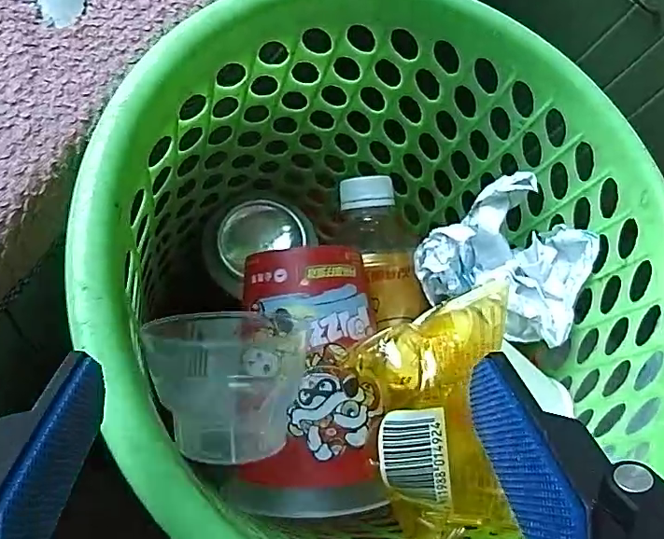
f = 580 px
Question: I want the one farther from the camera, the surface at <631, 61> or the surface at <360, 66>.
A: the surface at <360, 66>
B: the surface at <631, 61>
Answer: B

Question: What's the camera depth reading for the surface at <233, 33>?
A: 19.7cm
B: 37.3cm
Answer: A

Question: depth from camera for the surface at <283, 515>
A: 12.9cm
B: 4.2cm
C: 22.7cm
D: 7.3cm
Answer: C

Question: whats closer to the camera the surface at <32, 454> or the surface at <236, 134>
A: the surface at <236, 134>
B: the surface at <32, 454>
Answer: B

Question: What is the depth value of the surface at <64, 90>?
A: 38.5cm
B: 9.1cm
C: 18.7cm
D: 79.1cm
Answer: C

Question: What distance is there between the surface at <236, 134> and the surface at <32, 454>?
A: 66.1cm
B: 37.1cm
C: 20.8cm
D: 11.7cm
Answer: C

Question: What's the distance between the surface at <631, 61> and the surface at <64, 90>?
A: 76.2cm
B: 256.4cm
C: 470.4cm
D: 139.7cm
Answer: A

